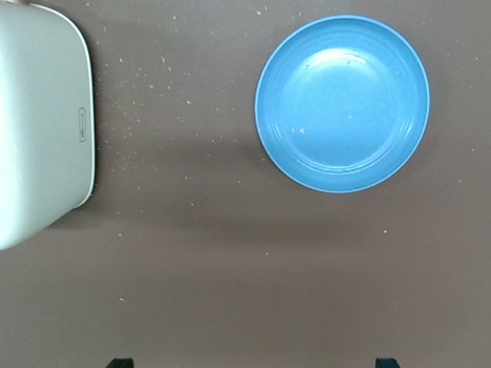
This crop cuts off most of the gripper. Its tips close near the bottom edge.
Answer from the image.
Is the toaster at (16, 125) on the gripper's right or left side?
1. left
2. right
1. left
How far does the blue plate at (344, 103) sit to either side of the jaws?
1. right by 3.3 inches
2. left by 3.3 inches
1. right by 3.3 inches
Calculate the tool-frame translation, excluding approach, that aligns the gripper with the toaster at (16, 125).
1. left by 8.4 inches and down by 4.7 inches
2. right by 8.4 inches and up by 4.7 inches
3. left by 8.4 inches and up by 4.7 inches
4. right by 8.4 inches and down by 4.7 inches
3. left by 8.4 inches and up by 4.7 inches
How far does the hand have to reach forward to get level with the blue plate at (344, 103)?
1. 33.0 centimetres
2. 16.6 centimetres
1. 33.0 centimetres
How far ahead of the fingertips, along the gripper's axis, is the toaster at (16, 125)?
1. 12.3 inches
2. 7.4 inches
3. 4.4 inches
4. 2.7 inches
2. 7.4 inches
